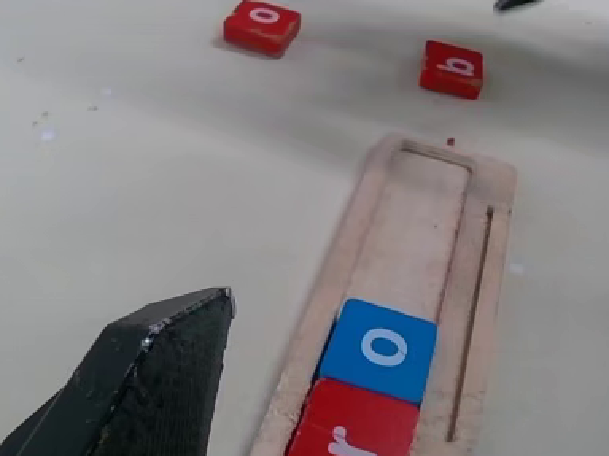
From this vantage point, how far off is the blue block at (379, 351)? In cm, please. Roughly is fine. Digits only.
19
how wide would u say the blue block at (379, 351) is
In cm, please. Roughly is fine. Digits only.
3
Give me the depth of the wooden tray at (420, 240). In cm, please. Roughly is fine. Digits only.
23
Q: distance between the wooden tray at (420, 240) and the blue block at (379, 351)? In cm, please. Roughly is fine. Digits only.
6
